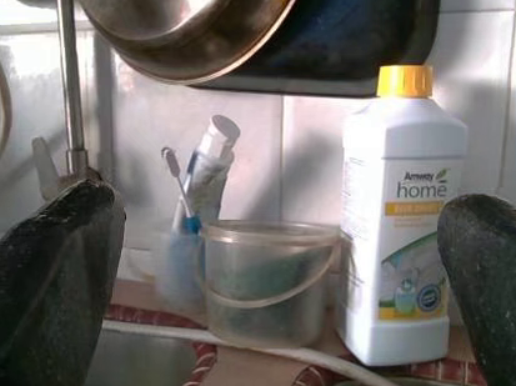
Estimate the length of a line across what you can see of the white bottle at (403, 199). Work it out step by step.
True size ≈ 22.1 cm
Endpoints: (397, 363), (408, 66)
Apparent size = √((408 - 397)² + (363 - 66)²) = 297 px
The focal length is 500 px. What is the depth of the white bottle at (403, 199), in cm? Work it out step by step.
Depth = focal length · true size / apparent size = 500 · 22.1 / 297 = 37.2 cm
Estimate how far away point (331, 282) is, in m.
0.41
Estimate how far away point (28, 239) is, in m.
0.07
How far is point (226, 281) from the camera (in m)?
0.39
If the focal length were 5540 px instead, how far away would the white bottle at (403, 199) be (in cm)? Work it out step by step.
Depth = focal length · true size / apparent size = 5540 · 22.1 / 297 = 412.2 cm
